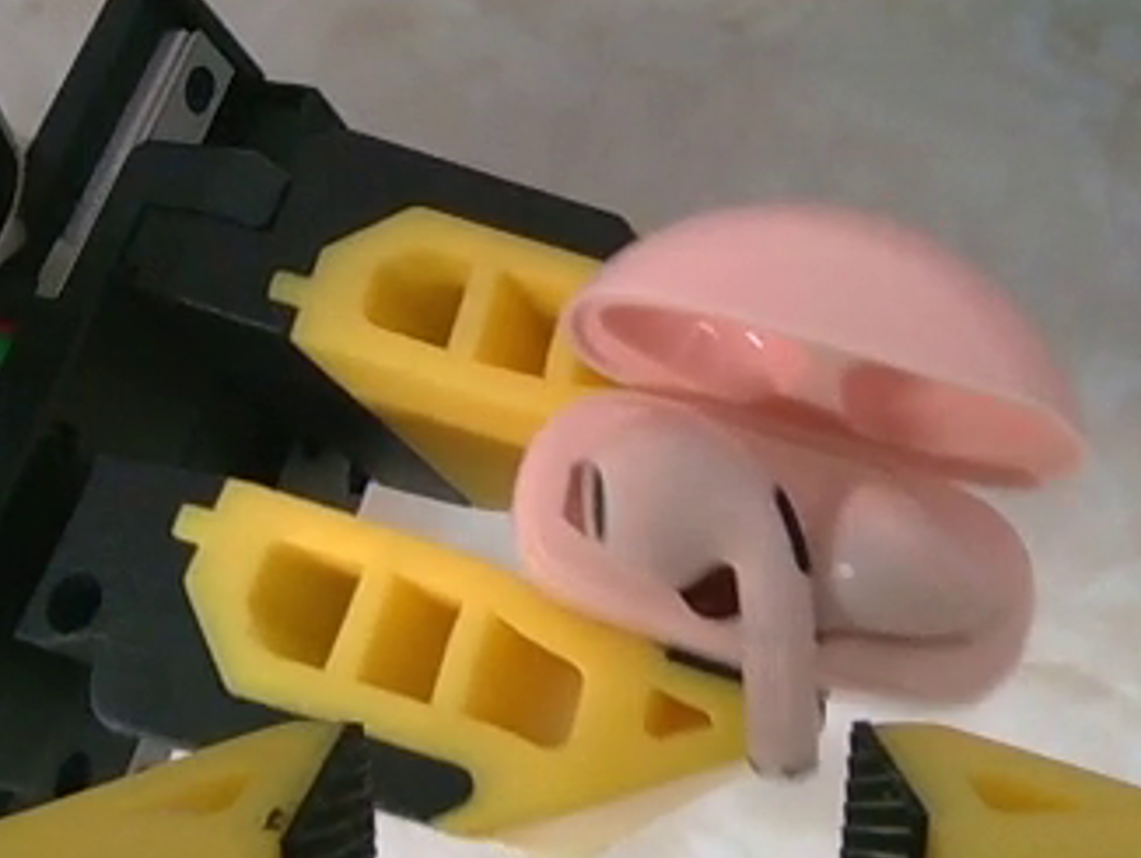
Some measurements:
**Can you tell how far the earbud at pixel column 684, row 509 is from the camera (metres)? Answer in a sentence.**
The camera sees the earbud at pixel column 684, row 509 at a depth of 0.125 metres.

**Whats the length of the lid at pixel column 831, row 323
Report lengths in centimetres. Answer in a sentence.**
The physical length of the lid at pixel column 831, row 323 comes to roughly 4.1 centimetres.

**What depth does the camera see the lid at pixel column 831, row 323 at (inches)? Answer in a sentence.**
From the lens, the lid at pixel column 831, row 323 is about 4.5 inches away.

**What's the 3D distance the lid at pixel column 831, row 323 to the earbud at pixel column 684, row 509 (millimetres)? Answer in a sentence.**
The Euclidean distance from the lid at pixel column 831, row 323 to the earbud at pixel column 684, row 509 measures 23 millimetres.

